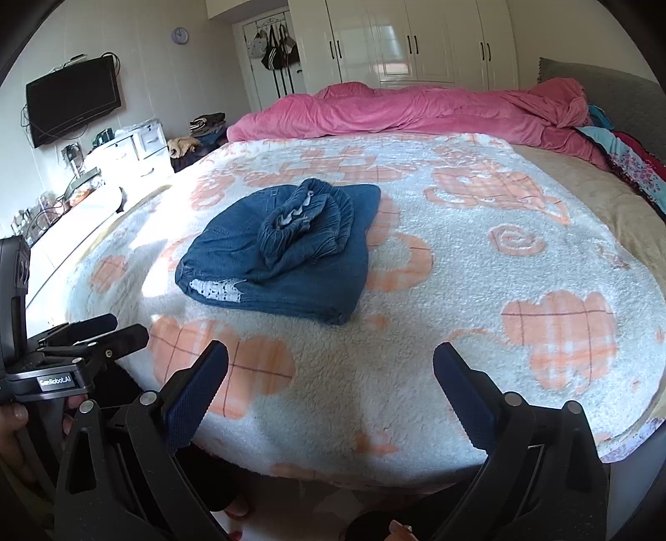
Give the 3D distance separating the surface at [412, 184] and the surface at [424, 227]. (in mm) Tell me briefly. Approximately 136mm.
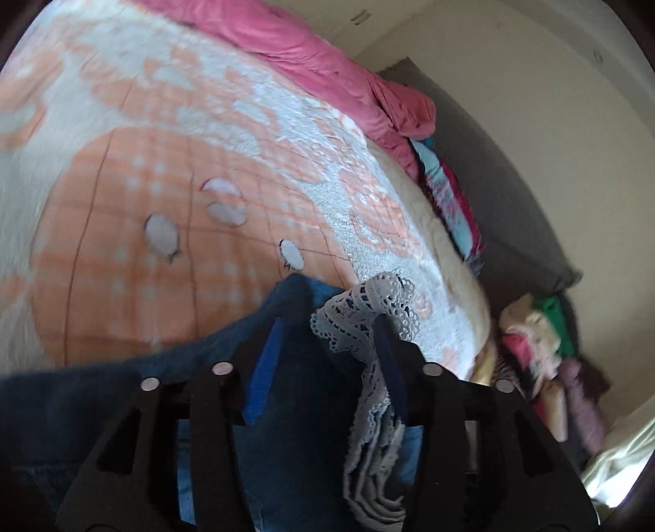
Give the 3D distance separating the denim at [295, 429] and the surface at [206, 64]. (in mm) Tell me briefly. Approximately 473mm.
